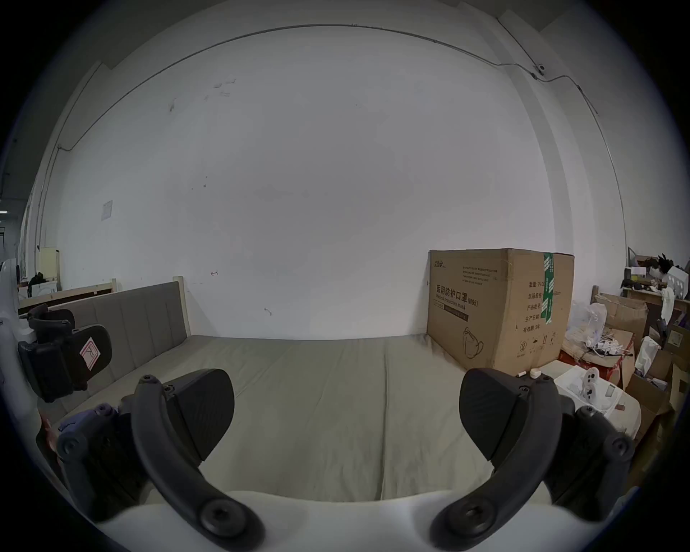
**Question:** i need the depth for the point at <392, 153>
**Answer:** 103.0 cm

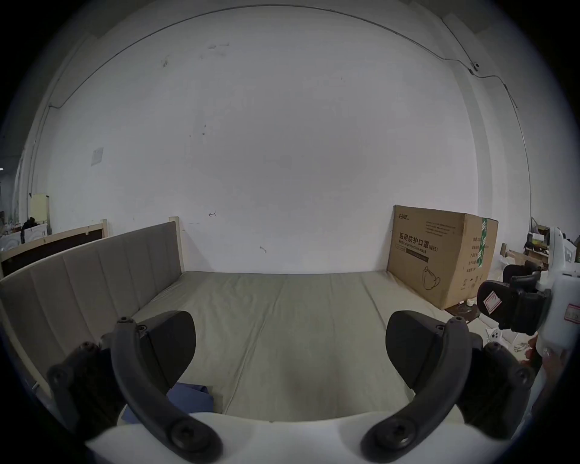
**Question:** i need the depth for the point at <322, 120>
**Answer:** 95.3 cm

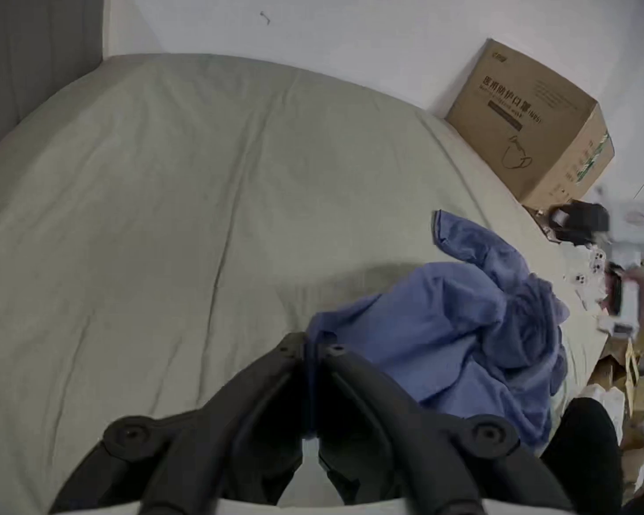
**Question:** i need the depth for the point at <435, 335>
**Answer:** 22.7 cm

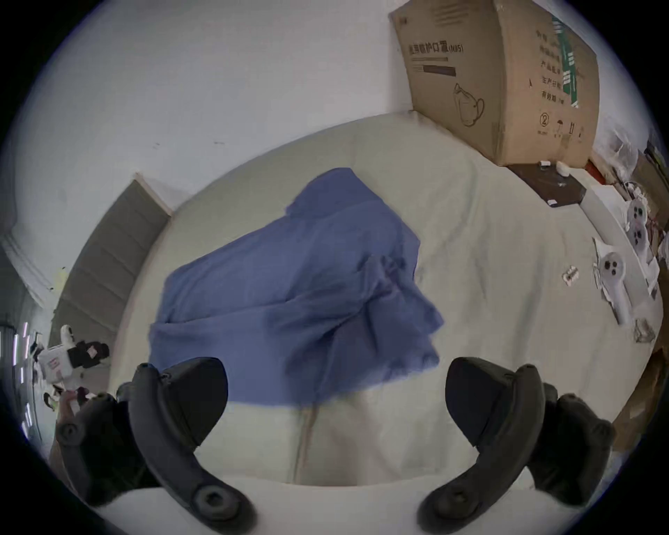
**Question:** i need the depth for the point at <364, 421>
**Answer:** 17.0 cm

